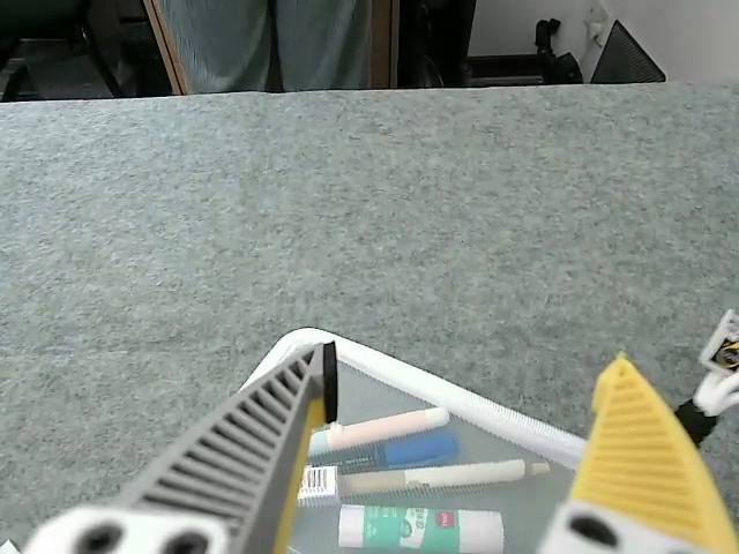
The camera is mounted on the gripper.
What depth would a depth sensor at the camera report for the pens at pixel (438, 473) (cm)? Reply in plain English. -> The camera is separated from the pens at pixel (438, 473) by 27.9 cm.
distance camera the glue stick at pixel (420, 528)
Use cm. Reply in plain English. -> Along the camera's viewing axis, the glue stick at pixel (420, 528) is 26.5 cm out.
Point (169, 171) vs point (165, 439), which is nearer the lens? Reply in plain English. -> Of point (169, 171) and point (165, 439), nearest the camera position is point (165, 439).
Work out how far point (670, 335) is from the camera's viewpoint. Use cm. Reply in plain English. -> Along the camera's viewing axis, point (670, 335) is 34.7 cm out.
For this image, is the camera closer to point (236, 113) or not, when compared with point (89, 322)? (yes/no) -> no
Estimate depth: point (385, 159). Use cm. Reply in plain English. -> Point (385, 159) lies at roughly 46.2 cm from the camera.
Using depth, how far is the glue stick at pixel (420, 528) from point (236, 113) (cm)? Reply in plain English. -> The direct distance between the glue stick at pixel (420, 528) and point (236, 113) works out to 40.1 cm.
